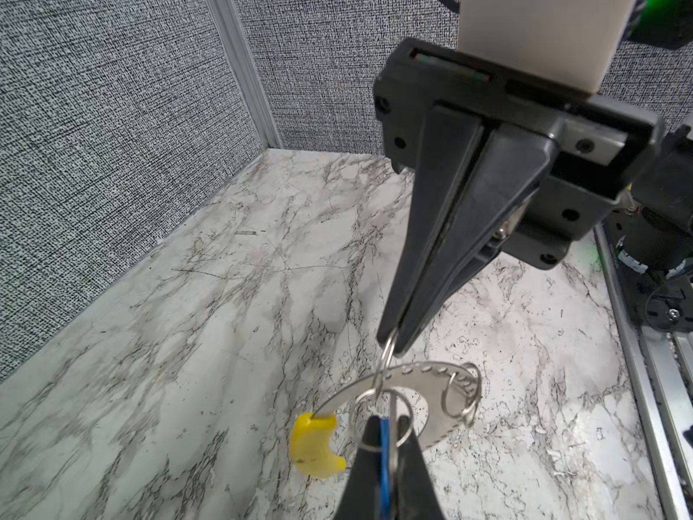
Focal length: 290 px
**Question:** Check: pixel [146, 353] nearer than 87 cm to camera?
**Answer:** Yes

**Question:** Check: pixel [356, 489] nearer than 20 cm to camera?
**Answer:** Yes

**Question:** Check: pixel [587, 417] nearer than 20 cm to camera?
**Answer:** No

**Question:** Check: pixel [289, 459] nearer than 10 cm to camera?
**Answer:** No

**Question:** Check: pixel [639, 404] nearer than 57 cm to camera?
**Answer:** Yes

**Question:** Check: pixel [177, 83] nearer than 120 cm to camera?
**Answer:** Yes

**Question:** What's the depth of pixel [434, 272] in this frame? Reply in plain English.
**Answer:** Pixel [434, 272] sits about 9.3 cm away.

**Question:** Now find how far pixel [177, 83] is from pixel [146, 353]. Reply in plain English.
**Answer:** My estimate is 48.1 cm.

